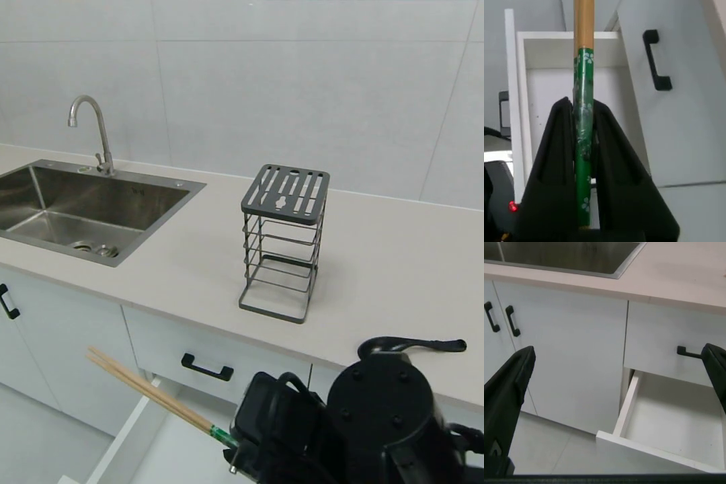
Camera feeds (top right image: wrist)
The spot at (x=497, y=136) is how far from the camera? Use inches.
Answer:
27.5 inches.
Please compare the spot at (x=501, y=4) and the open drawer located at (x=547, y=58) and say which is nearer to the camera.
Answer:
The open drawer located at (x=547, y=58).
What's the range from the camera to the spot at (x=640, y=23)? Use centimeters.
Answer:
46.3 centimeters.
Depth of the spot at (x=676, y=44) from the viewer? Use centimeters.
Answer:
37.7 centimeters.
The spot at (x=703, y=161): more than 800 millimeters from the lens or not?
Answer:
No.
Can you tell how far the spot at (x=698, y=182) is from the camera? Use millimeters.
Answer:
358 millimeters.
